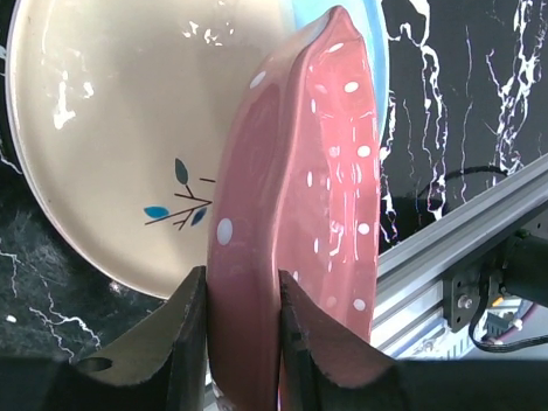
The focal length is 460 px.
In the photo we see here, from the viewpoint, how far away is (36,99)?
17.3 centimetres

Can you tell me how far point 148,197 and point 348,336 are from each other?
0.148 meters

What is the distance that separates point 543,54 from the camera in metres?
0.433

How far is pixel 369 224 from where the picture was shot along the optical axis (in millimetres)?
246

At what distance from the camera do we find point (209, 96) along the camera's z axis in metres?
0.220

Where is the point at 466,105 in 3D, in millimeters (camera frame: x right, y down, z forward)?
(156, -81, 379)

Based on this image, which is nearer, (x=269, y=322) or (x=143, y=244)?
(x=269, y=322)

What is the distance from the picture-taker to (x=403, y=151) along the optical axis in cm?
34.5

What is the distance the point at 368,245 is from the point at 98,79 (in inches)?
6.11

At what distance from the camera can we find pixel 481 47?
0.374 metres

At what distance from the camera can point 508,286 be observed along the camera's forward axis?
17.89 inches

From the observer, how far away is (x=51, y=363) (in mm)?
33

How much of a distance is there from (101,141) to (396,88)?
213 millimetres

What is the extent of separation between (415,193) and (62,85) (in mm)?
273

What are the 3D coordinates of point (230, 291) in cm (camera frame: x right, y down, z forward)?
(-1.1, 2.2, 11.7)

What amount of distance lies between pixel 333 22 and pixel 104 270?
0.141 meters

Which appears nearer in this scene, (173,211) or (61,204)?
(61,204)

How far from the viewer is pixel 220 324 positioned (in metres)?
0.120

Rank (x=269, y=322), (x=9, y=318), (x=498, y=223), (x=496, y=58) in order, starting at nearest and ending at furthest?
(x=269, y=322) < (x=9, y=318) < (x=496, y=58) < (x=498, y=223)

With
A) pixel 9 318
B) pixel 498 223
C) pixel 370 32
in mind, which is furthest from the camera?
pixel 498 223

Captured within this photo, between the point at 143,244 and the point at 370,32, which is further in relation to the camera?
the point at 370,32

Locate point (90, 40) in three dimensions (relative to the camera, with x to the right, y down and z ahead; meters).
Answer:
(-0.075, -0.068, 0.185)

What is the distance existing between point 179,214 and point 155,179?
0.022 m
